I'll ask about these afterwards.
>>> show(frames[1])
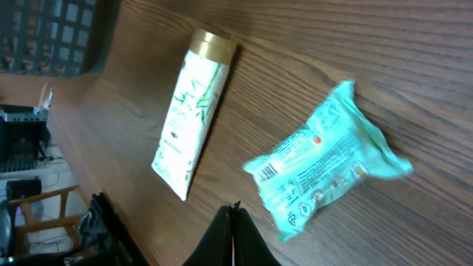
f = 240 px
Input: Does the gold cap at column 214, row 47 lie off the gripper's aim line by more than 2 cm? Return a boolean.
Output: True
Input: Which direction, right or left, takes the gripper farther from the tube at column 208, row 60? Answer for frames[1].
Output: Right.
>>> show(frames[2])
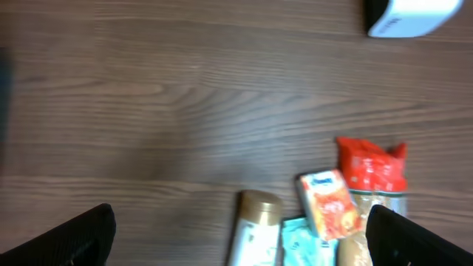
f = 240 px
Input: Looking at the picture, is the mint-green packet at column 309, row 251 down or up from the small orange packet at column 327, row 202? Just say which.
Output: Down.
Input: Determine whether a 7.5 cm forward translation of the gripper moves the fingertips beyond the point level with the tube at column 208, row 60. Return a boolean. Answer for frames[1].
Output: False
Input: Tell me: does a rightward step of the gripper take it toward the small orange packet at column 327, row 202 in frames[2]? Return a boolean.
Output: True
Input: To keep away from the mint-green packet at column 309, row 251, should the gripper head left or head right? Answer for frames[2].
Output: Left.
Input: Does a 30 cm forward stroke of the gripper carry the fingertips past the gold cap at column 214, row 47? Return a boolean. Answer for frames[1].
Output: True
